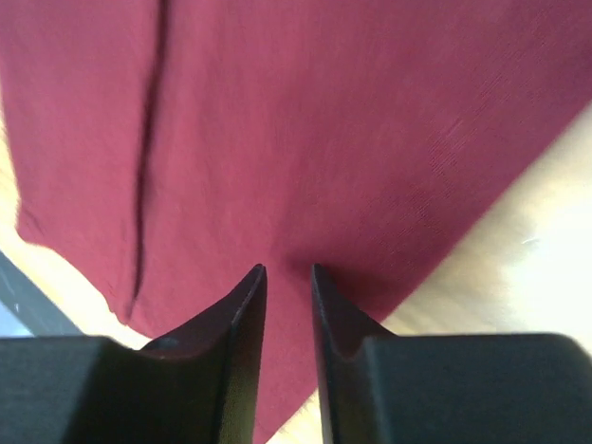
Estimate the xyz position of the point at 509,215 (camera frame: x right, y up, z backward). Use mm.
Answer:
(63, 2, -108)

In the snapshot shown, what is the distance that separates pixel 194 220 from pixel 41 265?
228mm

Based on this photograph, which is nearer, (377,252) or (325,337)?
(325,337)

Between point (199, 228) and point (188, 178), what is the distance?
27 mm

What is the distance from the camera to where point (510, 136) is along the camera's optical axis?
99 mm

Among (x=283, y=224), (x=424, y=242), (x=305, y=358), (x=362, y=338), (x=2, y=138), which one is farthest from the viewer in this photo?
(x=2, y=138)

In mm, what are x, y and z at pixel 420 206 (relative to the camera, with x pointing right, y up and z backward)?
(41, 5, -122)

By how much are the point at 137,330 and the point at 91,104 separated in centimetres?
17.1

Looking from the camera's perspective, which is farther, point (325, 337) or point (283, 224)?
point (283, 224)

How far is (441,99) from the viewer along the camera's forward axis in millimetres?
104

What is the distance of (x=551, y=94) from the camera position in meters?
0.090

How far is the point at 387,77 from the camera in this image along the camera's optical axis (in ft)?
0.354

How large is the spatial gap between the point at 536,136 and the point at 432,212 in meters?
0.037

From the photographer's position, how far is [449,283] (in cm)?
12.9

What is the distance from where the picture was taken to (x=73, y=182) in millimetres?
228

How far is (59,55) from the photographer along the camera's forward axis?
0.177 metres

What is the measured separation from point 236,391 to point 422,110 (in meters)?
0.091

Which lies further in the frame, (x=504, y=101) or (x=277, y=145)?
(x=277, y=145)

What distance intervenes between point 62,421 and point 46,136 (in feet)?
0.770

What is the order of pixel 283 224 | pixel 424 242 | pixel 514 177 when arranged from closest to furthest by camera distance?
1. pixel 514 177
2. pixel 424 242
3. pixel 283 224

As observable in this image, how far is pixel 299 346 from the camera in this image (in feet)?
0.616

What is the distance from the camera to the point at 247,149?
146mm

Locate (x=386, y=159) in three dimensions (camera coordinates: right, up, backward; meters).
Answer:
(0.029, 0.020, -0.120)
